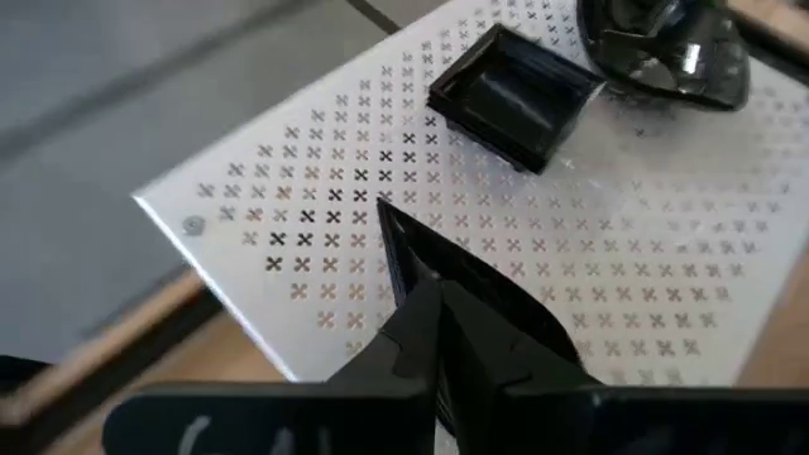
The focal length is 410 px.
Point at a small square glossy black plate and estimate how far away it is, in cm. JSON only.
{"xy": [510, 95], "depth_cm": 20.9}
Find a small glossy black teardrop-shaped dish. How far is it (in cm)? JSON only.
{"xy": [425, 257], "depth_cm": 14.8}
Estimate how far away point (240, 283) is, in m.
0.16
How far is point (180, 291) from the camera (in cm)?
31.2
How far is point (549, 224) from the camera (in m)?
0.19
